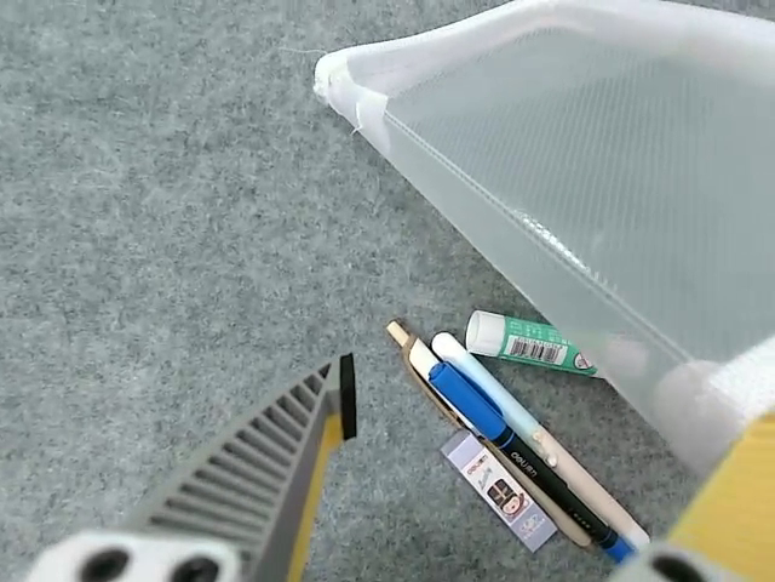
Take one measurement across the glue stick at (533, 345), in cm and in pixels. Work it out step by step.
True span ~ 1.9 cm
Edges: (530, 364), (538, 322)
Apparent span = sqrt((538 - 530)**2 + (364 - 322)**2) = 43 px
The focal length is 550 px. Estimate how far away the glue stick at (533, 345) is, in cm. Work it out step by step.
Distance = focal length * true span / apparent span = 550 * 1.9 / 43 = 24.3 cm
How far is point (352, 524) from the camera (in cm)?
25.0
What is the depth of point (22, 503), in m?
0.24
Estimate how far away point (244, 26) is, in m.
0.25
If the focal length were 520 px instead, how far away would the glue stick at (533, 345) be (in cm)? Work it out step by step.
Distance = focal length * true span / apparent span = 520 * 1.9 / 43 = 23.0 cm
